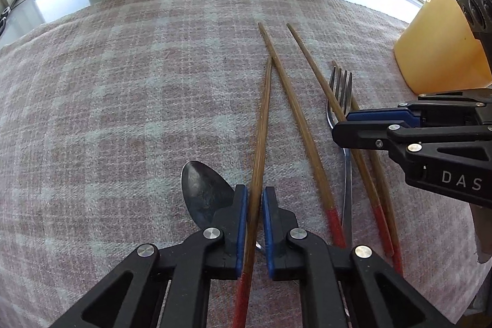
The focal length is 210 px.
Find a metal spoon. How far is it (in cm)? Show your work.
Pixel: (207, 192)
Endpoints: (186, 206), (219, 174)
Size in pixels = √((219 - 186)² + (206 - 174)²) = 46 px
Actual size ≈ 2.6 cm
Distance = focal length · actual size / size in pixels = 210 · 2.6 / 46 = 11.9 cm
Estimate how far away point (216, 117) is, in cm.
14.3
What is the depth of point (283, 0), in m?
0.213
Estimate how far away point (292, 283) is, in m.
0.111
